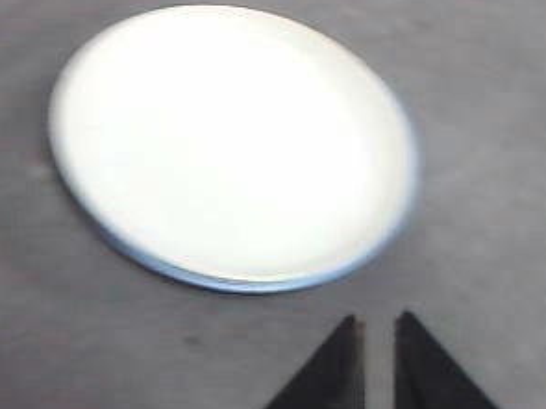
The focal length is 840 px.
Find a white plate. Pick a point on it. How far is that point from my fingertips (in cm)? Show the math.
Where the fingertips would meet: at (387, 339), depth ≈ 12.3 cm
White plate: at (228, 145), depth ≈ 51.1 cm
Forward = object depth − fingertip depth = 51.1 − 12.3 = 38.8 cm
Right of the fingertips ≈ -9.4 cm
Down from the fingertips ≈ -2.5 cm
Distance = √(forward² + right² + down²) = √(38.8² + (-9.4)² + (-2.5)²) = 40.0 cm
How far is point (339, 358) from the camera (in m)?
0.107
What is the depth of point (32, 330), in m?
0.422
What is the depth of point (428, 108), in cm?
57.5
